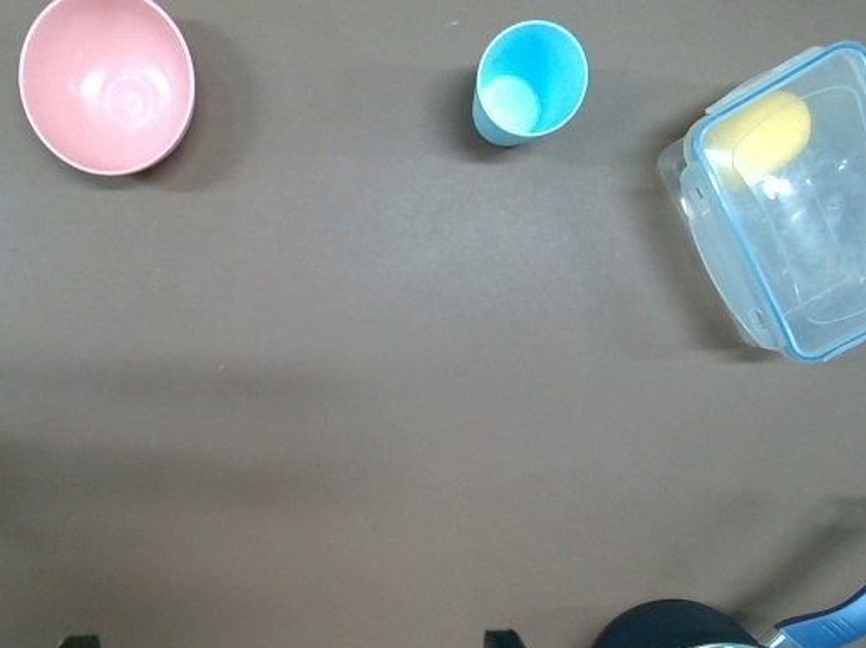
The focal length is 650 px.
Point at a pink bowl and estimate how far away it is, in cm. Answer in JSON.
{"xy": [106, 66], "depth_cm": 51.5}
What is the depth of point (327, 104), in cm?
52.9
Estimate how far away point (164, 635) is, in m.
0.617
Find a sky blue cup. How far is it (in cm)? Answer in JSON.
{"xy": [533, 66], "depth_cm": 49.2}
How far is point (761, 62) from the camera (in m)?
0.511
